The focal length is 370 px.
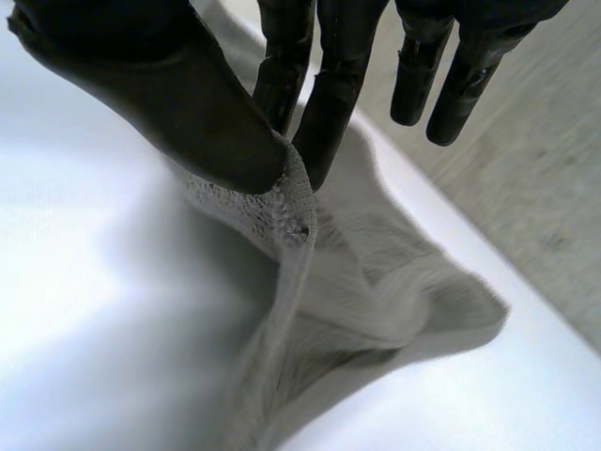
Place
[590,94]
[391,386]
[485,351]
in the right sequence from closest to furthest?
1. [391,386]
2. [485,351]
3. [590,94]

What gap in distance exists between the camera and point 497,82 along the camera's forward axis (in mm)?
602

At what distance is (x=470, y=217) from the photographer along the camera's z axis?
636 mm

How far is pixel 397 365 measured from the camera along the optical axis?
0.282 metres

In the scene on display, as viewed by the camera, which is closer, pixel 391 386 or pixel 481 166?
pixel 391 386

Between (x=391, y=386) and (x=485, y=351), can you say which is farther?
(x=485, y=351)

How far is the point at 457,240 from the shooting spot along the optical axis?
21.62 inches

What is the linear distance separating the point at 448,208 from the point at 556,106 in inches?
8.44

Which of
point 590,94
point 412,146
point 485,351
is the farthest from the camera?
point 412,146

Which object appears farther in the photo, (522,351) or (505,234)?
(505,234)

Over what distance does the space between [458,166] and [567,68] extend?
0.204 meters

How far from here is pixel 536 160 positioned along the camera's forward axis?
22.31 inches

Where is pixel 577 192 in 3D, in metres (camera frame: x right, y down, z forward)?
(0.406, -0.044, 0.532)

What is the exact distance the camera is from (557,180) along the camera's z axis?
549 mm

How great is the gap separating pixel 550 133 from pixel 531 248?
176 millimetres

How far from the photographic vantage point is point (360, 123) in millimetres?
725

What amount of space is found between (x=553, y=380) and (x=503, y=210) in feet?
0.913

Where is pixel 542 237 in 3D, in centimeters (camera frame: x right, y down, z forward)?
(37.7, 2.3, 56.4)

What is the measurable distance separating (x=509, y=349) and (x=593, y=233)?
252mm

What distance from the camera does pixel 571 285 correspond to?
538 mm

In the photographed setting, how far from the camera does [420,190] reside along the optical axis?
623 millimetres

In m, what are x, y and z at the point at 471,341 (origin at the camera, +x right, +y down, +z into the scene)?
(0.171, 0.117, 0.360)

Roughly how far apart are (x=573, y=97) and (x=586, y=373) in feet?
1.249
